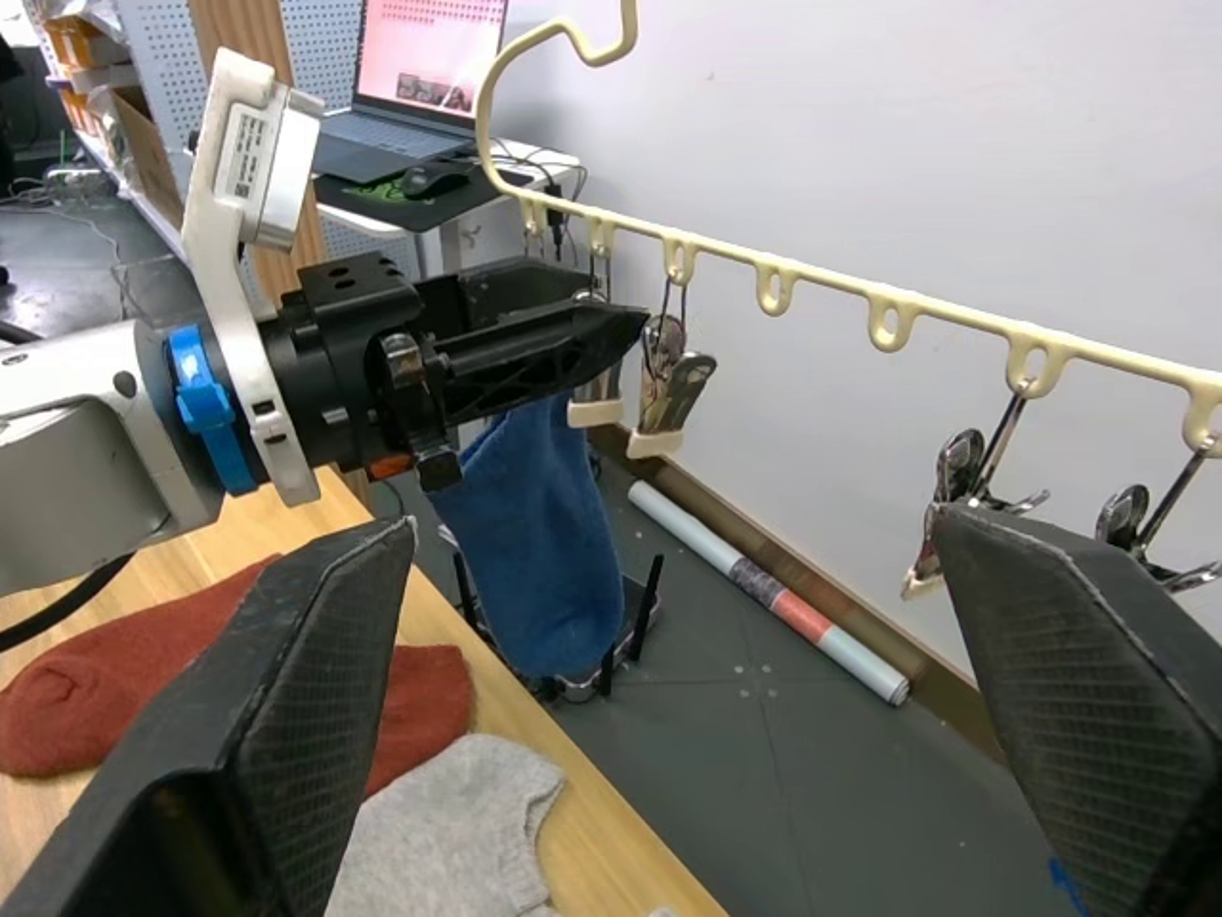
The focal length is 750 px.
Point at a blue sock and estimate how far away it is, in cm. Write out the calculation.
Pixel: (524, 514)
Edge pixels: (471, 575), (604, 515)
Size in pixels = √((604 − 471)² + (575 − 515)²) = 146 px
Actual size ≈ 6.7 cm
Distance = focal length × actual size / size in pixels = 750 × 6.7 / 146 = 34.4 cm
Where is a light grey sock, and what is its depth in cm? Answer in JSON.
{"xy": [443, 841], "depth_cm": 32.8}
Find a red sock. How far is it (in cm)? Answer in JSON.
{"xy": [69, 705], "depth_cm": 34.8}
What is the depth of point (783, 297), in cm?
21.3
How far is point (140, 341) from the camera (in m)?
0.193
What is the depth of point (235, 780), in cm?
5.9
